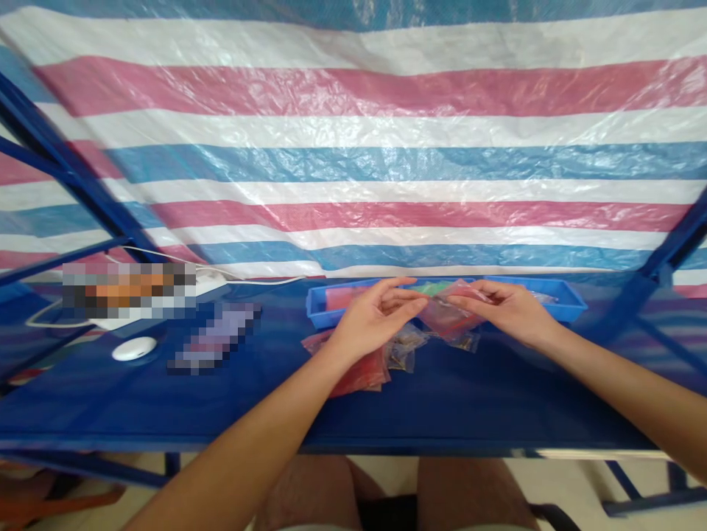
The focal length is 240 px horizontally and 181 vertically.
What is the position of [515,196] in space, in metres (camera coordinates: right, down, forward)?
(0.343, -0.195, 0.466)

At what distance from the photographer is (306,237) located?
0.539 metres

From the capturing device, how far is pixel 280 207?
0.507 meters

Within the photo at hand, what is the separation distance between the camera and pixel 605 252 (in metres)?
0.473

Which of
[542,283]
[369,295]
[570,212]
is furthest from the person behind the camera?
[570,212]

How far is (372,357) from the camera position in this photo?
0.328 metres

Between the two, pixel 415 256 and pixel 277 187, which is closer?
pixel 277 187

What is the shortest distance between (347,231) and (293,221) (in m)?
0.119

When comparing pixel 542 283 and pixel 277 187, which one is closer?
pixel 542 283

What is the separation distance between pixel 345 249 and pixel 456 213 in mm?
279

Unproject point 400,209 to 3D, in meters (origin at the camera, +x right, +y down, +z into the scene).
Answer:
(0.103, -0.161, 0.515)

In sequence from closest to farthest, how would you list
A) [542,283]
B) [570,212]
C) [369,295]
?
1. [369,295]
2. [542,283]
3. [570,212]

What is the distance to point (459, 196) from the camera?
18.86 inches

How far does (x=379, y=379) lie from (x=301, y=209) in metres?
0.440

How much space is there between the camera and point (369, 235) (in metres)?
0.557

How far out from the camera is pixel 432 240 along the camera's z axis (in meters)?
0.545

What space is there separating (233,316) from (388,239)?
37.0 centimetres

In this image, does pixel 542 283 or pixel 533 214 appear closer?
pixel 542 283

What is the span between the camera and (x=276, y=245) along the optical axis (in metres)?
0.622

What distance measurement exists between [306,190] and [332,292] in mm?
278

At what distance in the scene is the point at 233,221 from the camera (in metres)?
0.603

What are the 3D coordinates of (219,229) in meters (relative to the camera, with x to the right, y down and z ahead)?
(-0.313, -0.111, 0.629)

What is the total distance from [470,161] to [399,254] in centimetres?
28.8
